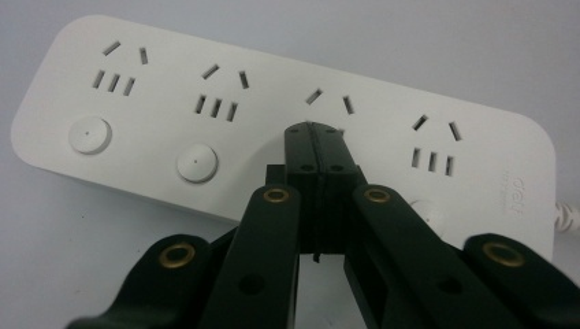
Operator: I'd like the distance from the camera to the power strip near x=170, y=117. [cm] Round it. Digits only.
Robot: 11
Operator: I'd like the distance from the camera to the point at x=380, y=187. [cm] Round it. Digits only.
Robot: 8
Operator: I'd like the distance from the camera to the point at x=246, y=18. [cm] Round it. Digits only.
Robot: 16
Operator: I'd like the distance from the camera to the point at x=18, y=198. [cm] Round it. Digits only.
Robot: 14
Operator: I'd like the distance from the camera to the point at x=205, y=59. [cm] Round it. Digits only.
Robot: 12
Operator: I'd like the distance from the camera to the point at x=318, y=298. [cm] Round it. Digits only.
Robot: 13
Operator: depth of the point at x=467, y=128
[cm] Round it. Digits only.
Robot: 12
